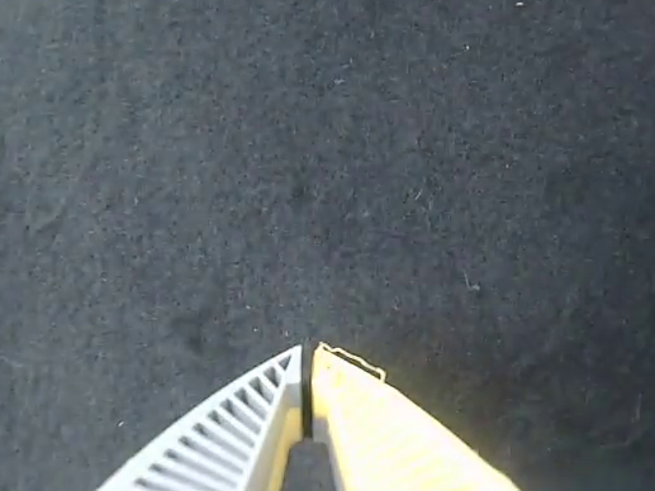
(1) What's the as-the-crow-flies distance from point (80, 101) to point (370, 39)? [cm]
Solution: 9.7
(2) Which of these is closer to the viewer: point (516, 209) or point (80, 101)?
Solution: point (516, 209)
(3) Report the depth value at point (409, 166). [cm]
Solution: 16.7
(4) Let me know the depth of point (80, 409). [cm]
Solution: 16.2
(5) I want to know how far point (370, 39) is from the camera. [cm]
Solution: 18.2
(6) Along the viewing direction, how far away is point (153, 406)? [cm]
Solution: 15.8
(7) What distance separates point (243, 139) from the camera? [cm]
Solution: 17.9
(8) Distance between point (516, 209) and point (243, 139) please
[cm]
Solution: 8.4
